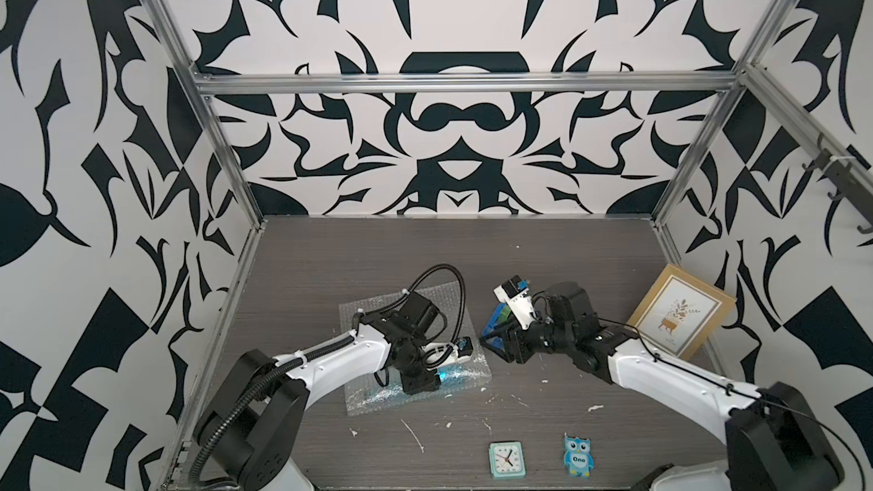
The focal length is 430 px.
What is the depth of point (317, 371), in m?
0.51
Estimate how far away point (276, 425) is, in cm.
44.6
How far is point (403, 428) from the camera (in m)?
0.86
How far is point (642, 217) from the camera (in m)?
1.26
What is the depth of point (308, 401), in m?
0.46
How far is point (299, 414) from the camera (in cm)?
45.6
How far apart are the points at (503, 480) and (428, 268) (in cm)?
42.1
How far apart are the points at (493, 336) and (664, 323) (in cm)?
43.0
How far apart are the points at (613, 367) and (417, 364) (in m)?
0.33
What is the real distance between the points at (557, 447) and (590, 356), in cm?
29.5
